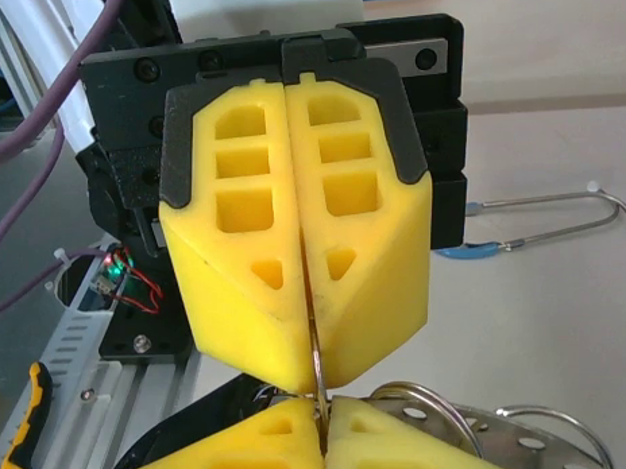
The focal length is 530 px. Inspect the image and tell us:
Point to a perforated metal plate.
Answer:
(549,461)

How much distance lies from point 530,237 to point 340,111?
390 mm

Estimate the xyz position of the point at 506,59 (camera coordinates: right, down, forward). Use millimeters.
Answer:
(239, -215, 650)

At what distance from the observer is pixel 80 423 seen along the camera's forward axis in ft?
1.179

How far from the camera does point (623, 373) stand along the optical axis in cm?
34.9

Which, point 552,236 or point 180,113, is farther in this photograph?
point 552,236

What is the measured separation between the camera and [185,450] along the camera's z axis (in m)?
0.072

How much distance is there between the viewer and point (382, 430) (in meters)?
0.078

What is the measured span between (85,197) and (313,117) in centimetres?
52.0

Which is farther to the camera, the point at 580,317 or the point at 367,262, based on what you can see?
the point at 580,317

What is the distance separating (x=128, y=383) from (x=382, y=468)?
0.351m

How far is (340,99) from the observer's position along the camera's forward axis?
111mm

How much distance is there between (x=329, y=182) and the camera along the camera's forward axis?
0.317ft

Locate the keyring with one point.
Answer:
(316,365)

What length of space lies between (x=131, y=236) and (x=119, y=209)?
0.98 inches

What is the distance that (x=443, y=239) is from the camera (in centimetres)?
15.7

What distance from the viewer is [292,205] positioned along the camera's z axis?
0.092 m

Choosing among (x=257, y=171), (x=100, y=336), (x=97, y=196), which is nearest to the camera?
(x=257, y=171)

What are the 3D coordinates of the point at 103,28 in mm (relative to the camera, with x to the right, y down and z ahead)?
(-94, -92, 238)
